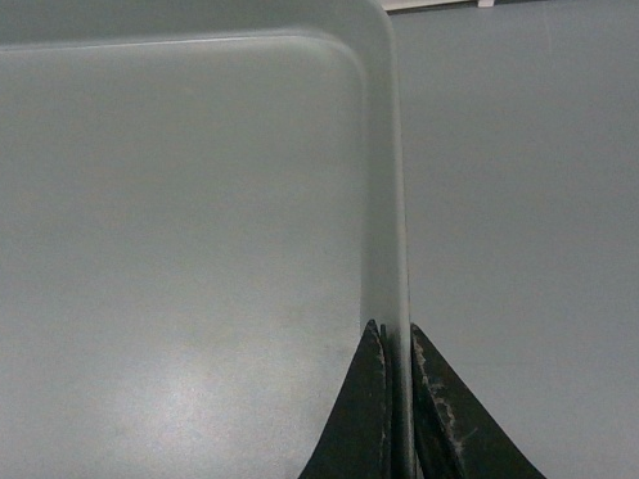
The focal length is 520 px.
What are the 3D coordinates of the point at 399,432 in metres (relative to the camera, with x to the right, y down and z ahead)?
(0.013, 0.032, 0.087)

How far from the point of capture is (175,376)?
10.6cm

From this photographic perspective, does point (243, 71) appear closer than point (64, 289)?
No

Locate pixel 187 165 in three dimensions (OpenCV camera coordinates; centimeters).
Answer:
(-3.4, -1.9, 13.3)

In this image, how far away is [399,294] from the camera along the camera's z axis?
3.92 inches

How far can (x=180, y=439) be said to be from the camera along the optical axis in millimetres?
100

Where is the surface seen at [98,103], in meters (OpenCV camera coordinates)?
(-0.064, -0.040, 0.150)

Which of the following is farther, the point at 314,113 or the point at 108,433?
the point at 314,113

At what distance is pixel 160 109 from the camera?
0.145 metres

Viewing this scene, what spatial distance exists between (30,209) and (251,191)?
57mm

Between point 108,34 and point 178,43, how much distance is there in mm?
22

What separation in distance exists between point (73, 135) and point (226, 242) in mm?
60

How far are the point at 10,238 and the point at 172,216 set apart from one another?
0.132 feet

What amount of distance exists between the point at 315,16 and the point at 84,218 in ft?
0.282

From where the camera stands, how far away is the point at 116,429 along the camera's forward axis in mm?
103

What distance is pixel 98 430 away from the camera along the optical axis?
0.103 metres

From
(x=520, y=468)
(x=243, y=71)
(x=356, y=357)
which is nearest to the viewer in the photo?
(x=520, y=468)

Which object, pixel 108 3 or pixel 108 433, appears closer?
pixel 108 433

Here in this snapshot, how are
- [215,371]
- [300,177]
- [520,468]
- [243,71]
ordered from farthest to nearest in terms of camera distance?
[243,71] > [300,177] > [215,371] > [520,468]

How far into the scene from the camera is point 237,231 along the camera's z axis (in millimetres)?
121

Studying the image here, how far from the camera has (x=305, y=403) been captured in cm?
10.0

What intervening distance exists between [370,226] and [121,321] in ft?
0.194

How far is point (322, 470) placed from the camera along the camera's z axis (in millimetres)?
67
